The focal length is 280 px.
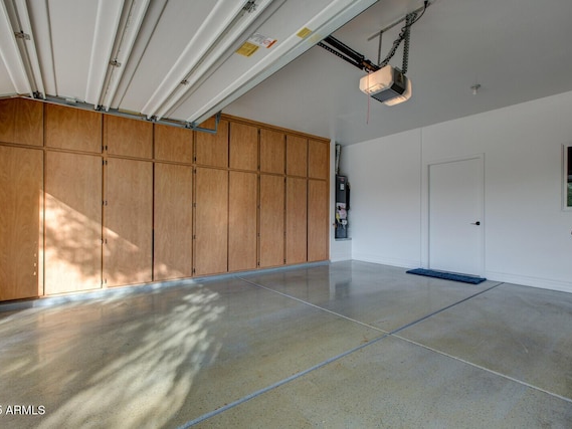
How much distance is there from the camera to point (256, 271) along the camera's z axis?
18.8 ft

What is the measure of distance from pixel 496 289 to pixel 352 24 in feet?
14.2

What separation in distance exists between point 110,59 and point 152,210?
8.01 feet

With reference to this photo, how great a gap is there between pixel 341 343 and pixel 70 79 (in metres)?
3.95

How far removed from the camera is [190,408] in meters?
1.75

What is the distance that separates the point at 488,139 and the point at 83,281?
699cm

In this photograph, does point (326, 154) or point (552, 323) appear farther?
point (326, 154)

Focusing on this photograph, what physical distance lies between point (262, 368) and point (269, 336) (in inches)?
22.7

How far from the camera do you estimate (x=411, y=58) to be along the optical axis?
10.9ft

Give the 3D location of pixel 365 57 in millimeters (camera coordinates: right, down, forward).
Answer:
(947, -1858, 3299)

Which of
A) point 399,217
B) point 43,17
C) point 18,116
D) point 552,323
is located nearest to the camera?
point 43,17

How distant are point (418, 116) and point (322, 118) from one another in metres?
1.82

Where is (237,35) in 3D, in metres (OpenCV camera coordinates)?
(-0.39, -1.45, 2.30)

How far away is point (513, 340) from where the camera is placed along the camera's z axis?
260cm

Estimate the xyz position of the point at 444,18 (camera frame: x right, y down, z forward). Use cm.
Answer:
(152, -187, 262)

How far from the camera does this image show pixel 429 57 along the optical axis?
3274mm

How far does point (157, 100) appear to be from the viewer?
3721mm

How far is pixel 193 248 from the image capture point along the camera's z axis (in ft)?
16.4

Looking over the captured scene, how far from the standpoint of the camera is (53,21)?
2.17 meters

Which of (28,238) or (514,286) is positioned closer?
(28,238)

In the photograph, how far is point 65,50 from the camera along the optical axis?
255 centimetres

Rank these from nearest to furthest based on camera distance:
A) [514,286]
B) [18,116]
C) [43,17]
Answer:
1. [43,17]
2. [18,116]
3. [514,286]

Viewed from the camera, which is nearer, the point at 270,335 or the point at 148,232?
the point at 270,335
